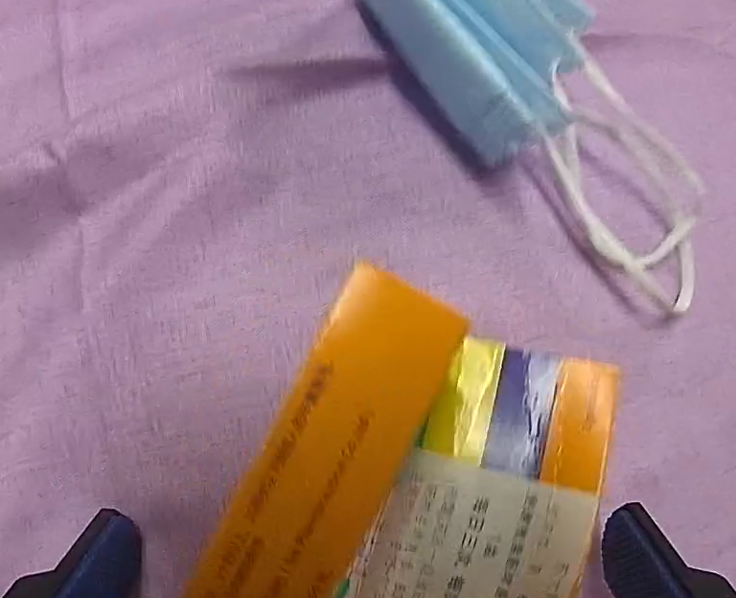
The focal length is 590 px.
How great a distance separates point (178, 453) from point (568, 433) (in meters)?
0.077

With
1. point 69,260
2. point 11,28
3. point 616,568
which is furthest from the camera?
point 11,28

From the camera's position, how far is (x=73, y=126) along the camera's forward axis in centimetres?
13.3

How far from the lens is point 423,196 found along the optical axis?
0.136m

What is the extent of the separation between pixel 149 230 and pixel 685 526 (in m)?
0.142

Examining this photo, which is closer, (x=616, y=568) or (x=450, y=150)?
(x=616, y=568)

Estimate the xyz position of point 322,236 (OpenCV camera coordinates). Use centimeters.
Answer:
(-1.0, -1.4, 13.0)

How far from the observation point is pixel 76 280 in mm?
120

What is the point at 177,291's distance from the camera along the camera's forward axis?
0.401ft

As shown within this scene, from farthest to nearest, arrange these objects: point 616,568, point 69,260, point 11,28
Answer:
point 11,28
point 69,260
point 616,568

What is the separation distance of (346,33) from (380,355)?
0.098m

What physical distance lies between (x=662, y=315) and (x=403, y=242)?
0.067 meters

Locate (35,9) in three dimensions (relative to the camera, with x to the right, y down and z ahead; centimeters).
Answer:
(-10.3, -9.3, 14.8)

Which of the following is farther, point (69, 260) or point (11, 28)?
point (11, 28)

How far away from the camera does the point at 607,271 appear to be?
135 mm

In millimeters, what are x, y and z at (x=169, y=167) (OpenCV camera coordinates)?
(-46, -31, 129)

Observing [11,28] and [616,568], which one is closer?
[616,568]

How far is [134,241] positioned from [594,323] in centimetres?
10.6

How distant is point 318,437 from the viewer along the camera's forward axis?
0.086m

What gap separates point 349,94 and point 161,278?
64mm

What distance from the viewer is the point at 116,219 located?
0.125 meters

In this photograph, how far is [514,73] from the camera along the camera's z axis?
0.381ft

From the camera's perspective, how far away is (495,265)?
0.434ft
